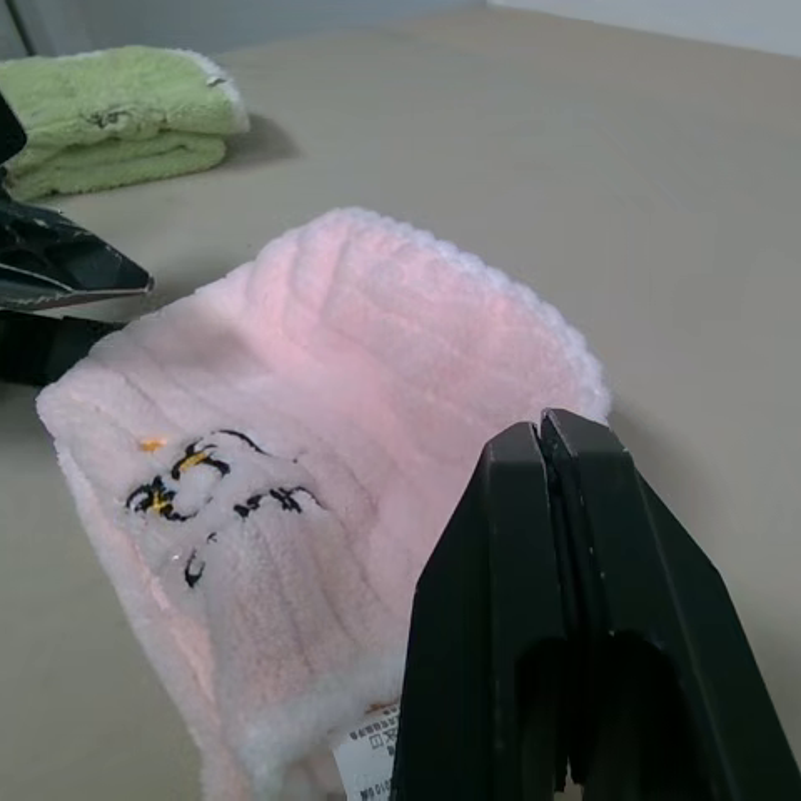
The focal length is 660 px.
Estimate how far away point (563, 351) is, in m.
0.155
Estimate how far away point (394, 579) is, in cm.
13.2
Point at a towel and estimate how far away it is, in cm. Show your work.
Location: (271, 443)
Edges: (145, 649), (442, 242)
Size in the image = √((442 - 145)² + (649 - 242)²) = 504 px
Real size ≈ 12.5 cm
Distance = focal length × real size / size in the image = 660 × 12.5 / 504 = 16.4 cm
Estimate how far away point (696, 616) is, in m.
0.060
